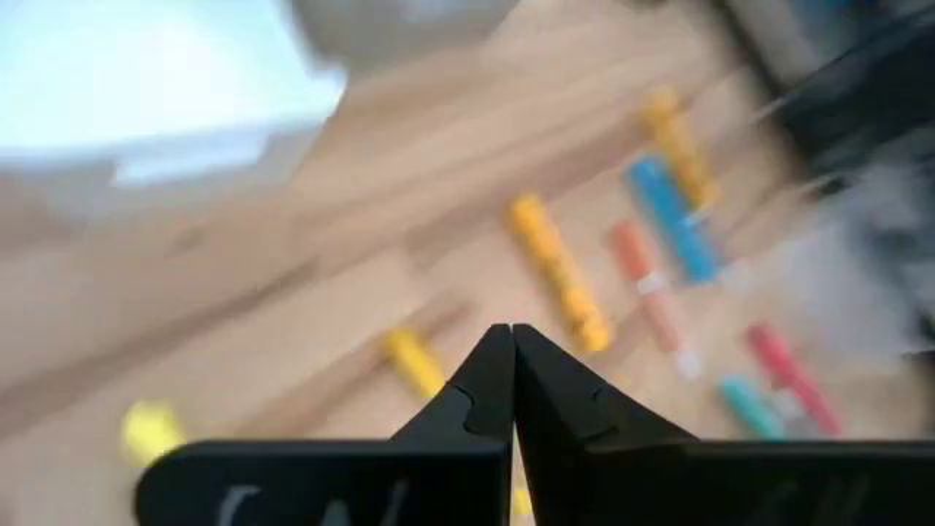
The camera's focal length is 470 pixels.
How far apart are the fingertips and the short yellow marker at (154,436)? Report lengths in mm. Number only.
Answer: 188
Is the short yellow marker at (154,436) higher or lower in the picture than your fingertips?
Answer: lower
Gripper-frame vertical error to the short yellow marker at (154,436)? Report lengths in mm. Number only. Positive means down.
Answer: 86
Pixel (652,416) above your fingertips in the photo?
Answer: no
